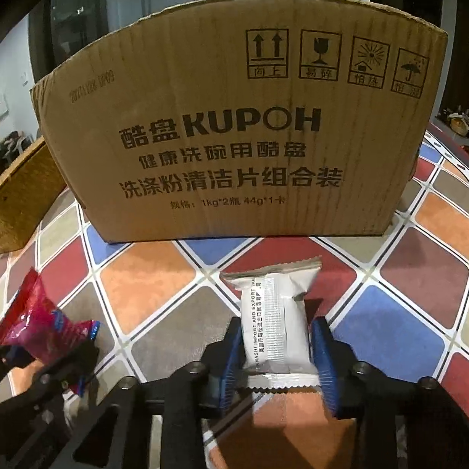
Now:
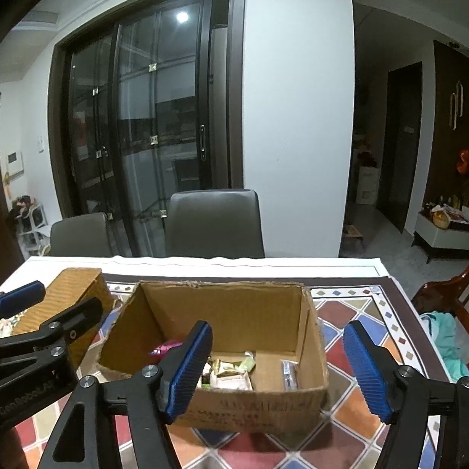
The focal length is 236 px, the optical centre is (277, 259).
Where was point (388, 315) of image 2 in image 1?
[436, 145]
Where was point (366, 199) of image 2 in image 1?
hidden
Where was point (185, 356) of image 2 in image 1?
on the gripper
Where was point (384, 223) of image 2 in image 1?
hidden
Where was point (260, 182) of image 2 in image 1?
hidden
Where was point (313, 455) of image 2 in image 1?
[402, 277]
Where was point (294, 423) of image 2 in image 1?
[382, 168]
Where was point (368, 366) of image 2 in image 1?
on the gripper
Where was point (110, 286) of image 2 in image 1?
hidden
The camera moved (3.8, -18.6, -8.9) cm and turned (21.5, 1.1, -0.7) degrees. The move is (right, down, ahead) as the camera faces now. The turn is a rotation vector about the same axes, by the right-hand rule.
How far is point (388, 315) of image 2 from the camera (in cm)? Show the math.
Same point in image 1: (436, 145)
Lens distortion: too large to triangulate
Depth by eye ≈ 44.9 cm
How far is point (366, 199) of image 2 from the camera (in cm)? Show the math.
Same point in image 1: hidden, so can't triangulate
Depth by eye ≈ 327.6 cm
